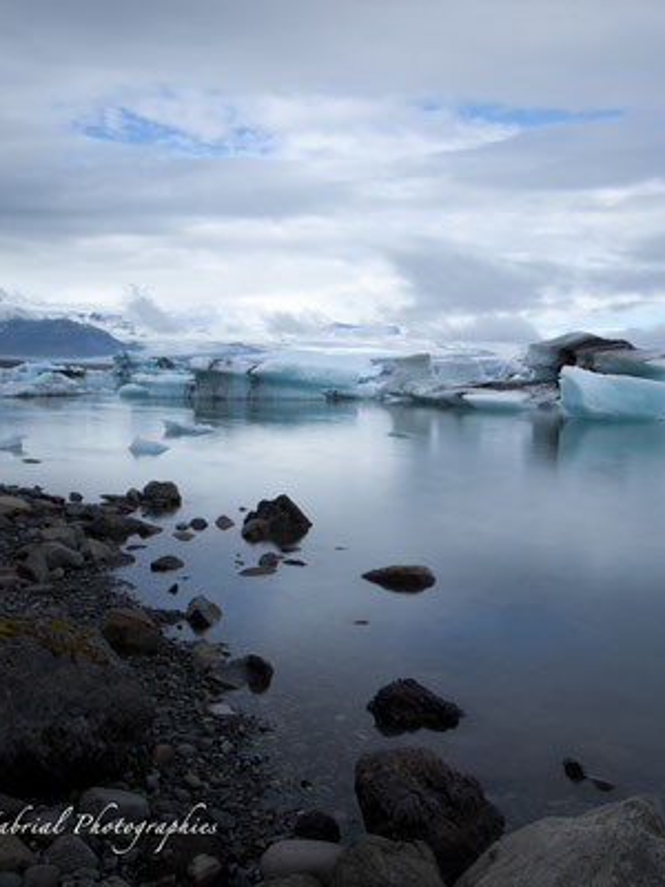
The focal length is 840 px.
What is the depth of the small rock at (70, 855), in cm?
205.5
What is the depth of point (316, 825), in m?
2.400
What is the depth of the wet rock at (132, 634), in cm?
359.0
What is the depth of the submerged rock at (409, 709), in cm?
318.0
